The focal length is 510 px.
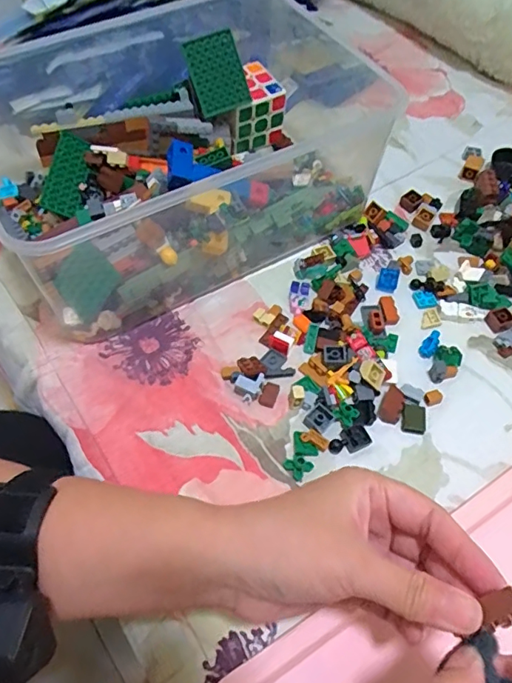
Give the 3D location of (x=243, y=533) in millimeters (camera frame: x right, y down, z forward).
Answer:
(-6, 92, 243)

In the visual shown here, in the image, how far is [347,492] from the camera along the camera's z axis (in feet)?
0.84

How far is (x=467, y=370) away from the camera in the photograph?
0.39 meters

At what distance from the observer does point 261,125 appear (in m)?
0.51

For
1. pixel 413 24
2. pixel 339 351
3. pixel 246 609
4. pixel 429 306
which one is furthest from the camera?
pixel 413 24

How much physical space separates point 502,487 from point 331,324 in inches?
6.46

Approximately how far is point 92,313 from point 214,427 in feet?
0.43

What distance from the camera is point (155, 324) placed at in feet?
1.35

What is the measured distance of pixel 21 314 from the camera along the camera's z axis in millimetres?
409

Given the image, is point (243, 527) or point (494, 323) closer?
point (243, 527)

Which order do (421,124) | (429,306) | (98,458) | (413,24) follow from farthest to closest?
(413,24) → (421,124) → (429,306) → (98,458)

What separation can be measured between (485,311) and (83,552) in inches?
13.39

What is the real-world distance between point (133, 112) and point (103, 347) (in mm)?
225

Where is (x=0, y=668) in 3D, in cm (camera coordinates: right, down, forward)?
(-10.7, 13.6, 21.2)

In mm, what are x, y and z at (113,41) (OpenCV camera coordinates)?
(-131, -276, 467)

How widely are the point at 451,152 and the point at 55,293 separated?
0.42 meters

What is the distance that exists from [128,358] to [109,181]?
16.3 centimetres

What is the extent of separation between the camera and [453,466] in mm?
341

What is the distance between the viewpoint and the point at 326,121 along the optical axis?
1.737 ft

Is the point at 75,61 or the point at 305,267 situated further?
the point at 75,61

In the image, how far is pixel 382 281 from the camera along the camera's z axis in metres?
0.43

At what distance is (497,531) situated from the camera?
31.4 cm
